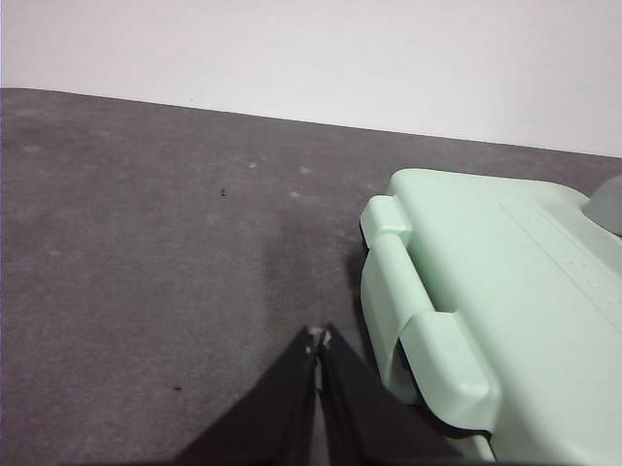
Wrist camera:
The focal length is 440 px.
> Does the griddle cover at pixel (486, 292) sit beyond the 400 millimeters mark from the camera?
no
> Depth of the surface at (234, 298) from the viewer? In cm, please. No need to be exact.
~32 centimeters
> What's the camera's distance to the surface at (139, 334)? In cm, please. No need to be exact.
~28 centimeters
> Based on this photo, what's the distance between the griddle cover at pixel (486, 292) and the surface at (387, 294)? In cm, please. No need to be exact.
~5 centimeters
